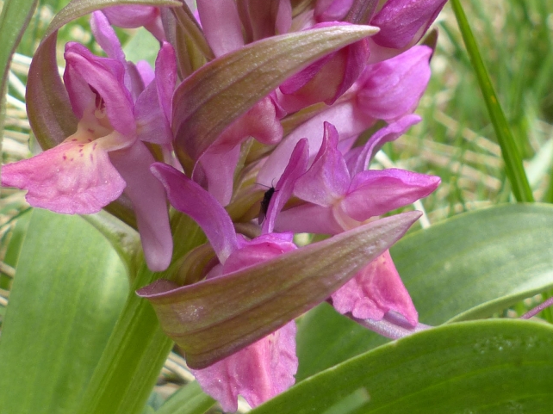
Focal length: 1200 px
Measure the pink flower seen at (233,256) for me, longest side.

0.9 in end to end.

Camera-to-purple spotted petal seen at (67,177) range?

4.3 in from the camera.

